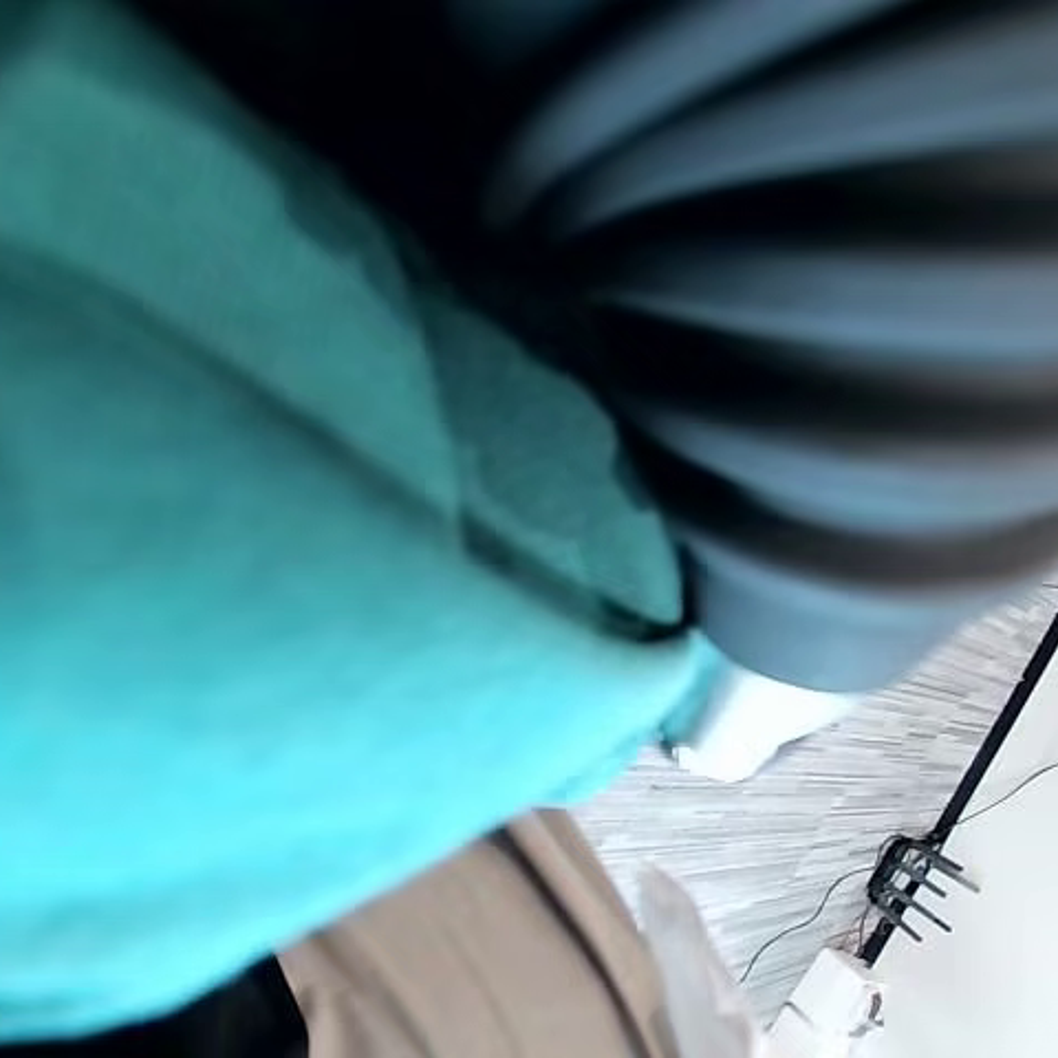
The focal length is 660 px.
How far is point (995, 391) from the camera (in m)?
0.063
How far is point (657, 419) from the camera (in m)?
0.076
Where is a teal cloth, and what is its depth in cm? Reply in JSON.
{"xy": [128, 660], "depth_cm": 5.4}
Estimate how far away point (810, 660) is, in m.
0.094
